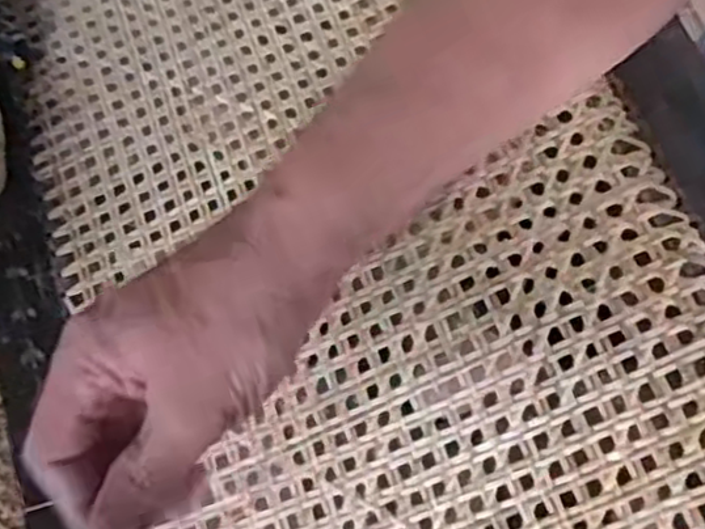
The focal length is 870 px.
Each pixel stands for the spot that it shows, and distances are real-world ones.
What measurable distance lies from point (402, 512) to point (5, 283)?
252 millimetres

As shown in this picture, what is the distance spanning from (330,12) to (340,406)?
0.210 meters

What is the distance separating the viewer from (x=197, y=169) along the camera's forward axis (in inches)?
18.59

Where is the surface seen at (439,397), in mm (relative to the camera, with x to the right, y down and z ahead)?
(40, 61, 400)

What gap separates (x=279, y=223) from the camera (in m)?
0.298

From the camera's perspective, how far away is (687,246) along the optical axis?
374mm

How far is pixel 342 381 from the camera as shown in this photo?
41.6 cm

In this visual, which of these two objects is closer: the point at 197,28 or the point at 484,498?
the point at 484,498

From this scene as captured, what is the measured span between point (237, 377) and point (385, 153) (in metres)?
0.093

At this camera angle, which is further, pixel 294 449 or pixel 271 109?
pixel 271 109

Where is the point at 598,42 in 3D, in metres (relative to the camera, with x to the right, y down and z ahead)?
(0.086, -0.078, 0.306)

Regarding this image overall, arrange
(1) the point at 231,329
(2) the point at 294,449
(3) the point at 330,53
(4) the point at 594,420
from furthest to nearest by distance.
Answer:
(3) the point at 330,53, (2) the point at 294,449, (4) the point at 594,420, (1) the point at 231,329

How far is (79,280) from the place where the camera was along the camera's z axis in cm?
47.7

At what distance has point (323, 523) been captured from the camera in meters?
0.406

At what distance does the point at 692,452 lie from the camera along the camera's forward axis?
35.4 cm

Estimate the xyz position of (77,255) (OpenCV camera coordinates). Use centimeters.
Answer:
(-15.4, -0.5, 48.2)

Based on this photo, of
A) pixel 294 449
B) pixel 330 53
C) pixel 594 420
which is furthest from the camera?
pixel 330 53

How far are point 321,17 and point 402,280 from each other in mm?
156

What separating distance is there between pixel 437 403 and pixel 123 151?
0.231 m

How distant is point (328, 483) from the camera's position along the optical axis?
1.342 feet

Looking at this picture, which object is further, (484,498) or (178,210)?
(178,210)

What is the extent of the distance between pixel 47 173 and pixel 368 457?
0.255m

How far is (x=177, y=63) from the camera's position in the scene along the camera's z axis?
49.4cm
